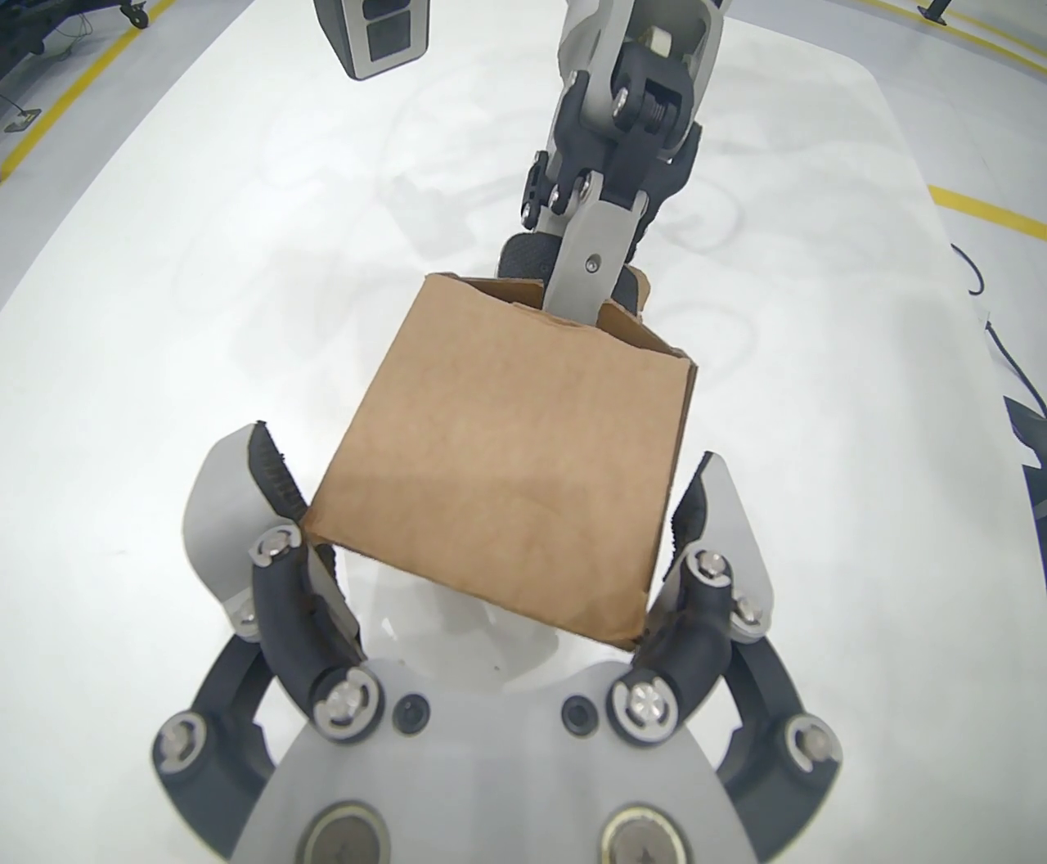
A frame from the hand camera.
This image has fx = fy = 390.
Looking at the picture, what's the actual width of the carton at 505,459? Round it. I'd estimate 8cm.
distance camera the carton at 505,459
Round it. It's about 9cm away.
